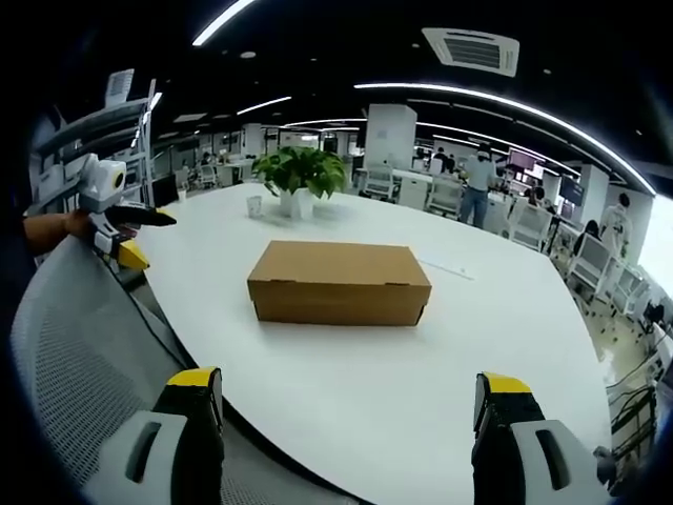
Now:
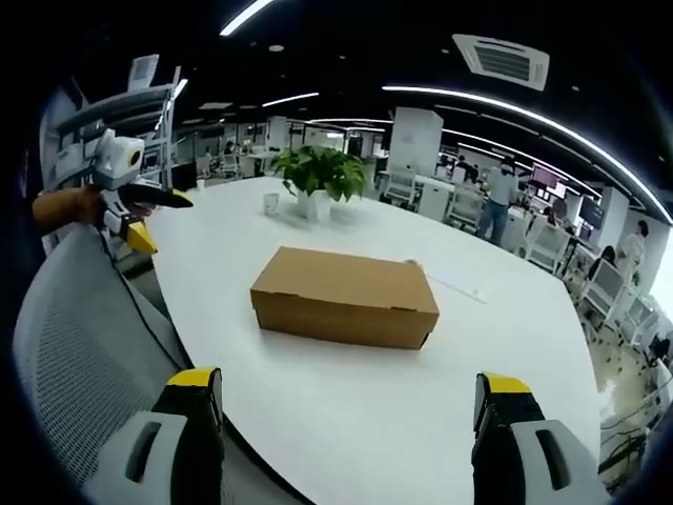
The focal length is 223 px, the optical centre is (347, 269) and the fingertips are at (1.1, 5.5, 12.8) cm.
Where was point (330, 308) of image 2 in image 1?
[326, 290]
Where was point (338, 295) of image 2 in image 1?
[332, 277]
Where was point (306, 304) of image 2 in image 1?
[302, 289]
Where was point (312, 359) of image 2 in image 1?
[311, 342]
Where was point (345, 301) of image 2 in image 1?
[340, 281]
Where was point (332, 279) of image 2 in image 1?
[325, 264]
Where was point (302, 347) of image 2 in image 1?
[300, 333]
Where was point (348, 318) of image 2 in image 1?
[344, 299]
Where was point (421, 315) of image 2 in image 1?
[414, 288]
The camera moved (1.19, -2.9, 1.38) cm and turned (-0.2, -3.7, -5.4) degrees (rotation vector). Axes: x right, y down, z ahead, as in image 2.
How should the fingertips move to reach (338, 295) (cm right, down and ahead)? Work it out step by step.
Same point in image 1: (332, 277)
Lens distortion: small
With the camera's turn undone = (332, 277) rotated by (0.2, 3.7, 5.4) degrees = (346, 275)
Shift in y = 275 − 295 = -20 px
Pixels from centre = 275 − 269 = 6 px
Depth = (focal length × move down − pixels from centre × move ahead) / shift = (223 × (-2.9) − 6 × 1.38) / (-20) = (-646.7 − 8.28) / (-20) = -654.98 / (-20) = 32.7 cm
Right of the camera = (x − centre x) × depth / focal length = (338 − 347) × 32.7 / 223 = -1.3 cm
Down from the camera = (y − centre y) × depth / focal length = (295 − 269) × 32.7 / 223 = 3.8 cm
From the fingertips = (right, down, depth) − fingertips = (-1.3, 3.8, 32.7) − (1.1, 5.5, 12.8) = (-2.4, -1.7, 19.9) cm
Is that point where the fingertips would close? no
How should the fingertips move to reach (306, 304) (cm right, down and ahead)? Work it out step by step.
Same point in image 1: (302, 289)
Lens distortion: small
With the camera's turn undone = (302, 289) rotated by (0.2, 3.7, 5.4) degrees = (315, 284)
Shift in y = 284 − 304 = -20 px
Pixels from centre = 284 − 269 = 15 px
Depth = (focal length × move down − pixels from centre × move ahead) / shift = (223 × (-2.9) − 15 × 1.38) / (-20) = (-646.7 − 20.7) / (-20) = -667.4 / (-20) = 33.4 cm
Right of the camera ≈ -6.3 cm
Down from the camera ≈ 5.3 cm
From the fingertips = (right, down, depth) − fingertips = (-6.3, 5.3, 33.4) − (1.1, 5.5, 12.8) = (-7.4, -0.2, 20.6) cm
Is that point where the fingertips would close? no
